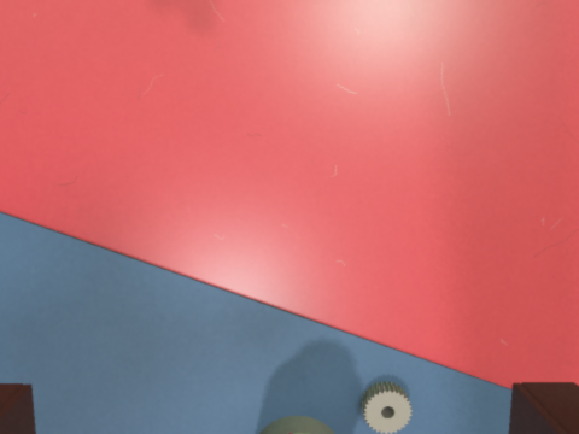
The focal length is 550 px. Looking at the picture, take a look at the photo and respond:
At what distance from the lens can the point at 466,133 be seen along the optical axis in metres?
0.263

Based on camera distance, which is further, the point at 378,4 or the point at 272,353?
the point at 272,353

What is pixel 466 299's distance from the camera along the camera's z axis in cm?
28.1

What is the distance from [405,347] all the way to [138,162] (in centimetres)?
16.3

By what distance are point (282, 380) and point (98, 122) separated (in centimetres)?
15.8

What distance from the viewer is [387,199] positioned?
26.9 cm

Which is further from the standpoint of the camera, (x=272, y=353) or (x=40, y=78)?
(x=272, y=353)

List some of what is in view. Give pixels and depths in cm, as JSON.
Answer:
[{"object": "gear", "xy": [384, 414], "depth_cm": 28.4}]

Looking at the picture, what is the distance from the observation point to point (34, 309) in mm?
272

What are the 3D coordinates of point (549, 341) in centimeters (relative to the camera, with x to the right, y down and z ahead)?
(13.3, 6.4, 28.8)

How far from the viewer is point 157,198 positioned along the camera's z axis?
265 millimetres

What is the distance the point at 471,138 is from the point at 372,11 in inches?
2.95

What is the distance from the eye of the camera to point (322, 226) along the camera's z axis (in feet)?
0.888

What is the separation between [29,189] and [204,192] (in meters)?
0.084

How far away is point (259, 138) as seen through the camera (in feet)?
0.854

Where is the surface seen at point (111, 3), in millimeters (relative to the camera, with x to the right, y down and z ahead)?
(-80, -96, 245)

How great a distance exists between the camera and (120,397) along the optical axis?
28.4 centimetres
